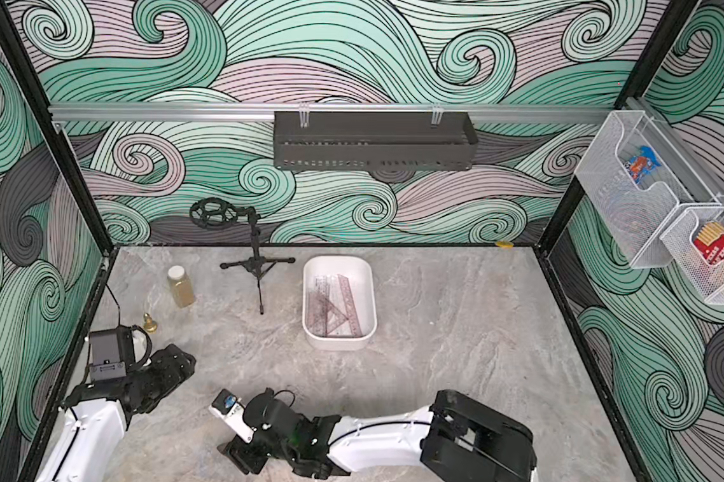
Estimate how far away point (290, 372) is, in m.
0.996
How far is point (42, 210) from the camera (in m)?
0.991
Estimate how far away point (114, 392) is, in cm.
60.0
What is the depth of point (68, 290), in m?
1.100
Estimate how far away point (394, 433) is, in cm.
55.9
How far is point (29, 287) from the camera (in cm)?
94.2
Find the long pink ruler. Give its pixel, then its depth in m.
(352, 312), 1.086 m
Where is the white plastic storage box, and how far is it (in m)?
(339, 296), 1.124 m
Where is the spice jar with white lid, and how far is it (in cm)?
(184, 294), 108.5 cm
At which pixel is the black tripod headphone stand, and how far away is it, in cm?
(217, 213), 94.3 cm
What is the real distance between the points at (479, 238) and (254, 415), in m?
0.869
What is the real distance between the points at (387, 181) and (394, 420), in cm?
71.5
